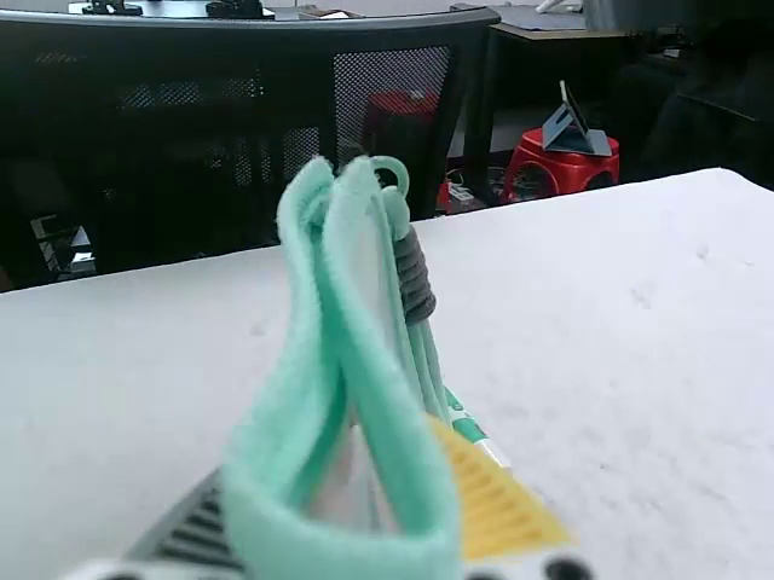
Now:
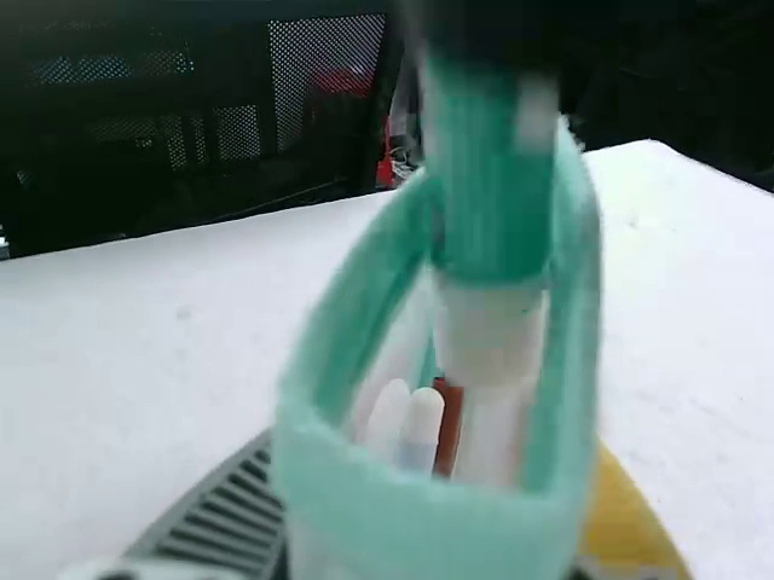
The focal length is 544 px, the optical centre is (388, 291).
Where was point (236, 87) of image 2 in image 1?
[302, 111]
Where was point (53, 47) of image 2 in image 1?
[138, 76]
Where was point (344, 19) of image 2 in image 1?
[406, 46]
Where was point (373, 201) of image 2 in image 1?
[432, 226]
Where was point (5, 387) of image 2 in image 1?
[90, 391]
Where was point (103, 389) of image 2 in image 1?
[178, 397]
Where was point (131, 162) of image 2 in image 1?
[203, 181]
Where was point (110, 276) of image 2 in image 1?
[184, 290]
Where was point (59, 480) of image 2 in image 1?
[138, 481]
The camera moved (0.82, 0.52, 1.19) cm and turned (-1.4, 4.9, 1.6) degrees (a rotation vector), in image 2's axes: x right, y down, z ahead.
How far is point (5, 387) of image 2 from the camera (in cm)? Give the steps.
In image 1: (90, 391)
Lens distortion: small
Corrected for the turn = (90, 391) rotated by (1.4, -4.9, -1.6) degrees = (31, 392)
Shift in x = 31 - 5 = 26 px
Pixels from centre = 31 - 388 = -357 px
Depth = (focal length * move right - pixels from centre * move ahead) / shift = (544 * 0.82 - (-357) * 1.19) / 26 = (446.08 - (-424.83)) / 26 = 870.91 / 26 = 33.5 cm
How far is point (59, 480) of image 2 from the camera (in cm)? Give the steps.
In image 1: (138, 481)
Lens distortion: small
Corrected for the turn = (138, 481) rotated by (1.4, -4.9, -1.6) degrees = (87, 482)
Shift in x = 87 - 59 = 28 px
Pixels from centre = 87 - 388 = -301 px
Depth = (focal length * move right - pixels from centre * move ahead) / shift = (544 * 0.82 - (-301) * 1.19) / 28 = (446.08 - (-358.19)) / 28 = 804.27 / 28 = 28.7 cm
